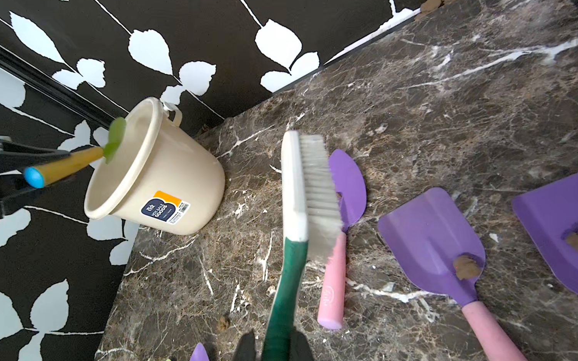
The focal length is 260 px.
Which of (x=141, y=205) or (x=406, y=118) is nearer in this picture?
(x=406, y=118)

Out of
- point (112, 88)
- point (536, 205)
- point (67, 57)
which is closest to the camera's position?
point (536, 205)

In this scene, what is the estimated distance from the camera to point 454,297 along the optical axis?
23.6 cm

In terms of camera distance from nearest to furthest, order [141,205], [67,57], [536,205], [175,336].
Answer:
[536,205], [141,205], [175,336], [67,57]

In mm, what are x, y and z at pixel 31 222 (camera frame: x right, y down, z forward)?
(-589, 90, 543)

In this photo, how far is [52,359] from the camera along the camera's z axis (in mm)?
517

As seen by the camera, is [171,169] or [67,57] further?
[67,57]

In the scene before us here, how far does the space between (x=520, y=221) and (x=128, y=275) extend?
28.38 inches

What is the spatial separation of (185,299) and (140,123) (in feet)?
1.011

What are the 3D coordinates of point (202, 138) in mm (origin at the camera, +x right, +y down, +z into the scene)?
(-230, -102, 672)

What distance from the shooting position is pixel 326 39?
49.8cm

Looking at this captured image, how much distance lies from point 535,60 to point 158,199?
494mm

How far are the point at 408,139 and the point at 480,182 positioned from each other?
0.302 ft

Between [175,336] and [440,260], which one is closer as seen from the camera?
[440,260]

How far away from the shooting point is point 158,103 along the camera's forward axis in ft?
1.334

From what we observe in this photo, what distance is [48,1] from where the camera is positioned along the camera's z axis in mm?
463

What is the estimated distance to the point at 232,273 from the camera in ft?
1.338

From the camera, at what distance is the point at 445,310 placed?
24.0 centimetres

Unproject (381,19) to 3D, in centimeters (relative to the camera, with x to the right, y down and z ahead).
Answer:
(15.3, -25.2, 46.1)

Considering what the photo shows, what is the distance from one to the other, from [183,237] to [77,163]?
249 mm

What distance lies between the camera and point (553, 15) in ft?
1.002

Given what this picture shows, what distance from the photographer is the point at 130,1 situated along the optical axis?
456 millimetres

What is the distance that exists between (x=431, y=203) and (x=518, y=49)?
0.194m
